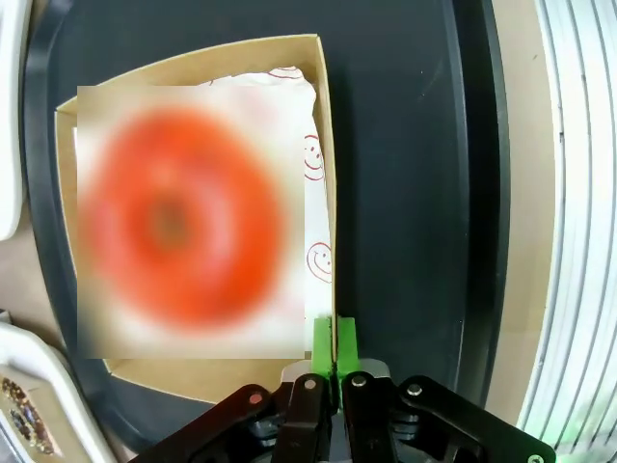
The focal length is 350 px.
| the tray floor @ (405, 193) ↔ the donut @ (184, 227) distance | 4 in. |
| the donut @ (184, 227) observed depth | 5 in. |
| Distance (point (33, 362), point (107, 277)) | 7 in. |
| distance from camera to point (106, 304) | 6 in. |
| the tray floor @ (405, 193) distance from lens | 6 in. |
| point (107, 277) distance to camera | 6 in. |
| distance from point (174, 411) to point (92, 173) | 6 in. |
